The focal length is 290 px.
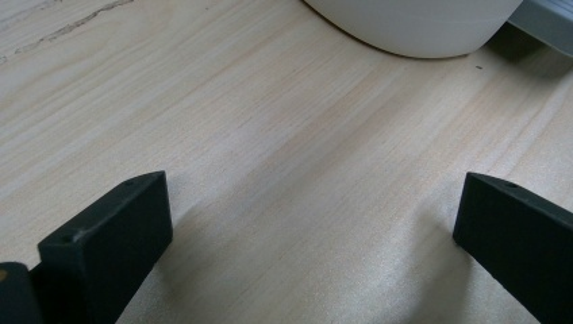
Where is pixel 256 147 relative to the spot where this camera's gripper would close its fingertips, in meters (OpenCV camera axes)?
(-0.021, -0.013, 0.000)

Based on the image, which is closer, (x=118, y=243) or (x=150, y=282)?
(x=118, y=243)

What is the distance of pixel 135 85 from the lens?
0.419 ft

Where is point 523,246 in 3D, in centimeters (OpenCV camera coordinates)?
(5.4, 1.9, 6.6)

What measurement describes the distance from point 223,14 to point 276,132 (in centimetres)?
7.6

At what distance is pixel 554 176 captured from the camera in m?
0.108

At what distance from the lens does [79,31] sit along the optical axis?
0.471ft

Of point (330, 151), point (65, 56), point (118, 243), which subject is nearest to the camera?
point (118, 243)

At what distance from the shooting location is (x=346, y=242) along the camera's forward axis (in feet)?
0.320

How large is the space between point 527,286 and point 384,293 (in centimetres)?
3.7

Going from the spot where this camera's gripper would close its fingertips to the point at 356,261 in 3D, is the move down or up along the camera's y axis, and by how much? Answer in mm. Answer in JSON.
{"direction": "down", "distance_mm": 25}

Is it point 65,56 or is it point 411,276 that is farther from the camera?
point 65,56

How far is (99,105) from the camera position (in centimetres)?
12.3

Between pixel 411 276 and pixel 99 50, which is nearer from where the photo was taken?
pixel 411 276

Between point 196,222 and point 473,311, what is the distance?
92 millimetres

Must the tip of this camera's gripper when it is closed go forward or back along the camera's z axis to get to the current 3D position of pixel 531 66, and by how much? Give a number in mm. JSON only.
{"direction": "forward", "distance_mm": 18}

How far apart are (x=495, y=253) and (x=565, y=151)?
0.072 meters

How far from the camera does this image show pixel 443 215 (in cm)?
10.1

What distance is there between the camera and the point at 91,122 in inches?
4.71

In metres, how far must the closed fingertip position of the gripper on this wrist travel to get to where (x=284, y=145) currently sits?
0.018

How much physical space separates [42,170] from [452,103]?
165 millimetres

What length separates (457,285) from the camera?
9.1cm

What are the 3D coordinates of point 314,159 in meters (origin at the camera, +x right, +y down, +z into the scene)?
(0.010, -0.001, 0.111)

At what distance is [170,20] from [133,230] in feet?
0.394

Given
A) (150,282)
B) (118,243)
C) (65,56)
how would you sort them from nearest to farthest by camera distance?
(118,243) < (150,282) < (65,56)

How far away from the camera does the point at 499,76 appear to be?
0.424 feet

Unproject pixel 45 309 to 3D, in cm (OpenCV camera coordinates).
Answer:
(-4.3, 2.6, 5.2)
